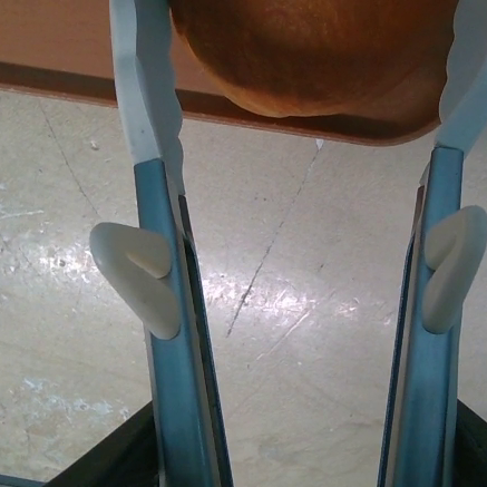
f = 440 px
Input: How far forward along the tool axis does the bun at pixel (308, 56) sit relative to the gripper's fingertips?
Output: About 6.7 cm, forward only.
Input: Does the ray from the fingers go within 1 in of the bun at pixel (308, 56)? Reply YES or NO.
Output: NO
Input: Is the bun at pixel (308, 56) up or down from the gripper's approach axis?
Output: Move up.
